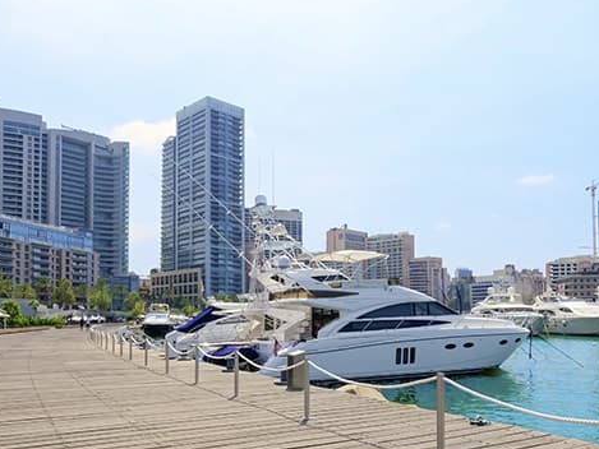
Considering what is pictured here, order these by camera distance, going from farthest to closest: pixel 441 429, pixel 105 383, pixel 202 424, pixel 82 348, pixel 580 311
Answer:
pixel 580 311
pixel 82 348
pixel 105 383
pixel 202 424
pixel 441 429

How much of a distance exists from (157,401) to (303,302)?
13.8 m

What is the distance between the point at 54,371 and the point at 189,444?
1069cm

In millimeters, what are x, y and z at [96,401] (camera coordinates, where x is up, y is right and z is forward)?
(-3121, -3581, 9687)

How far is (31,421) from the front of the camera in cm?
776

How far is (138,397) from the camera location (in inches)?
399

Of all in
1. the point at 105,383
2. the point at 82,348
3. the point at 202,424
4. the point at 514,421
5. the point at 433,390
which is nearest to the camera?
the point at 202,424

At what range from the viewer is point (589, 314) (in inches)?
2320

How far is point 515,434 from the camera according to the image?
669cm

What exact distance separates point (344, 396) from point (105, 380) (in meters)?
6.06

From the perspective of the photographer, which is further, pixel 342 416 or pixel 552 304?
pixel 552 304

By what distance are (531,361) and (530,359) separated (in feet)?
3.70

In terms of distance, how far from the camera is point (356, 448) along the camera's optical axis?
6.08m

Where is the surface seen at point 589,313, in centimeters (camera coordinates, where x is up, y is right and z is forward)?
(-939, 3013, 5955)

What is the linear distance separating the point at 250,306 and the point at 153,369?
1282 cm

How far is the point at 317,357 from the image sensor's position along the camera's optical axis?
68.0 ft

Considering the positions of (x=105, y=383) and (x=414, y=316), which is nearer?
(x=105, y=383)

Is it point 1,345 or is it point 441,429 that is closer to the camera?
point 441,429

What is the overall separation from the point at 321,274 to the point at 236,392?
15.2 m

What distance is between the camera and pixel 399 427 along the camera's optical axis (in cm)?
727

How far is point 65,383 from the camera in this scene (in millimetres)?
12507

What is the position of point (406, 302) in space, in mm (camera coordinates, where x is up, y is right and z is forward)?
(-3317, 4433, 23601)

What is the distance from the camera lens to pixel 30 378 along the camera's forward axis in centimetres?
1373
